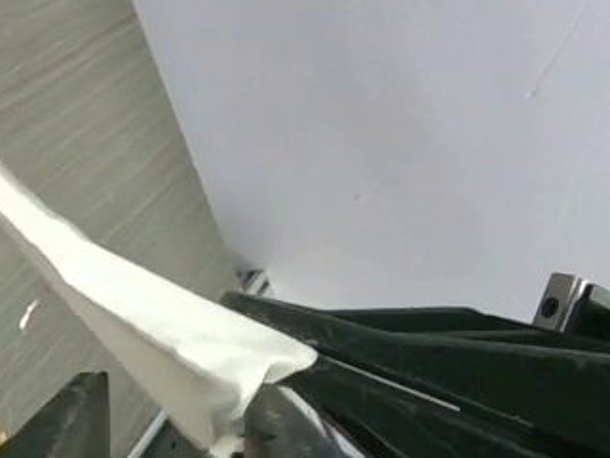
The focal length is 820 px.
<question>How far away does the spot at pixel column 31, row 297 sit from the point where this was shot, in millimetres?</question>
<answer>576 millimetres</answer>
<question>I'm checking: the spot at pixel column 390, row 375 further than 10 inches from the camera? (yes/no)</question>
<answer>No</answer>
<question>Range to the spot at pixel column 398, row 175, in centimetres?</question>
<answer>79.1 centimetres</answer>
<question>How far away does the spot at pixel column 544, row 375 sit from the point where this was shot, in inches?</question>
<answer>6.8 inches</answer>
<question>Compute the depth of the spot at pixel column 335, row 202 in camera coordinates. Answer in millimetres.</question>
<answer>823 millimetres</answer>
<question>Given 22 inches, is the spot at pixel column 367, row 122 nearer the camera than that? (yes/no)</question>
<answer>No</answer>
